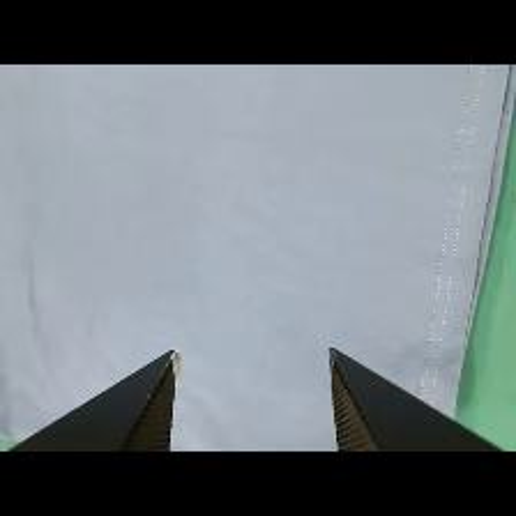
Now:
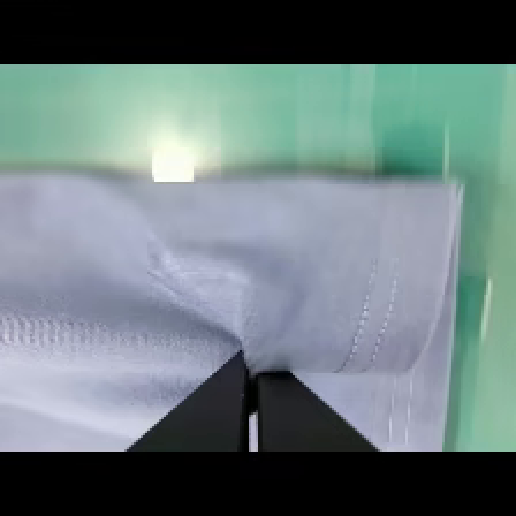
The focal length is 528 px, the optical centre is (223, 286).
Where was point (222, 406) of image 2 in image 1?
on the gripper
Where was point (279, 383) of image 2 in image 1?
on the gripper
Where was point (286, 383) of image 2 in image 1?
on the gripper
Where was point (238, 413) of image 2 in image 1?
on the gripper
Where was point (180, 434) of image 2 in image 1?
on the gripper
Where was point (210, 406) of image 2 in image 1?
on the gripper
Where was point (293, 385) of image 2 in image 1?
on the gripper
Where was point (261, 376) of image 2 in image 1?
on the gripper
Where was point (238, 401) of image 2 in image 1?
on the gripper
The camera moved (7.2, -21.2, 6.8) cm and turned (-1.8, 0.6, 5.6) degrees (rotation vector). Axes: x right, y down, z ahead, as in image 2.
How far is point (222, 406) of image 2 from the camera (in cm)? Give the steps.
Match in image 1: it moves with the camera, so can't triangulate
Depth: about 12.5 cm
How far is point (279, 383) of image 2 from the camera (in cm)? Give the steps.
Match in image 1: it moves with the camera, so can't triangulate
Depth: about 14.0 cm
